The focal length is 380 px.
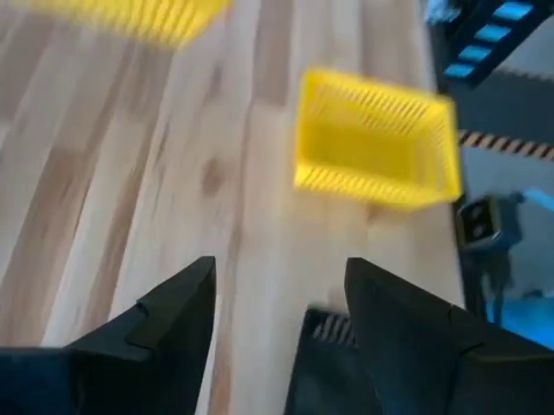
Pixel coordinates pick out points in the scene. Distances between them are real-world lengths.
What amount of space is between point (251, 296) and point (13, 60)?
34.0 centimetres

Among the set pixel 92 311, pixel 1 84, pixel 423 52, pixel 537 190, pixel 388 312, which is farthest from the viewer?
pixel 537 190

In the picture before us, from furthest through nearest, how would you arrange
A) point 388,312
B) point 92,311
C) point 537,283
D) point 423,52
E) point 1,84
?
point 537,283 > point 423,52 > point 1,84 > point 92,311 > point 388,312

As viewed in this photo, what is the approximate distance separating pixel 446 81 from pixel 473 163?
120.8 cm

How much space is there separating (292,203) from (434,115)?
6.97 inches

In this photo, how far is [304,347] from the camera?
1.014 feet

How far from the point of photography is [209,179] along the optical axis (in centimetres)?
36.0

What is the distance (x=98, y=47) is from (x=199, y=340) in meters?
0.414

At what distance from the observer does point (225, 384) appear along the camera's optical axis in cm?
29.3

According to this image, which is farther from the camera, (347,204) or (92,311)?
(347,204)

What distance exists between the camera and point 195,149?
37.1cm

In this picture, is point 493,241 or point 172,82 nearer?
point 493,241

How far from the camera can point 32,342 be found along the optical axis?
10.71 inches

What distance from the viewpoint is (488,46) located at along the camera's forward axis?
687 mm

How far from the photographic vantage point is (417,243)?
38.3cm

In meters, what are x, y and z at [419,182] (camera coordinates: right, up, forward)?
(0.149, 0.026, 0.403)

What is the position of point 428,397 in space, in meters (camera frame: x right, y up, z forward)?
(0.028, -0.035, 0.069)

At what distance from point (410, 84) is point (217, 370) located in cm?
39.8

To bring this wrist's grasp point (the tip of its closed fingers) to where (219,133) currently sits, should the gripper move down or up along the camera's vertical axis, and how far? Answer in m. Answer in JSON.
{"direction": "up", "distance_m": 0.097}

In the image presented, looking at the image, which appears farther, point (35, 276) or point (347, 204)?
point (347, 204)

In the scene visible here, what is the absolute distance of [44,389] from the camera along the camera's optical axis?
33mm

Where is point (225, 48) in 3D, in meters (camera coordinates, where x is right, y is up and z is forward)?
(-0.060, 0.185, 0.433)

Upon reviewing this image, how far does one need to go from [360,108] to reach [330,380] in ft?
0.878

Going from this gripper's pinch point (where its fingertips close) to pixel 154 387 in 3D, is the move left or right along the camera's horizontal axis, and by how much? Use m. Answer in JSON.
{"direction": "left", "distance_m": 0.021}

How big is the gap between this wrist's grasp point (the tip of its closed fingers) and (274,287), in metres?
0.228

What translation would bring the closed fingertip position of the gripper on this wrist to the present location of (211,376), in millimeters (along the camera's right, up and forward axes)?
(-55, -114, 183)

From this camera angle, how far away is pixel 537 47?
1937 mm
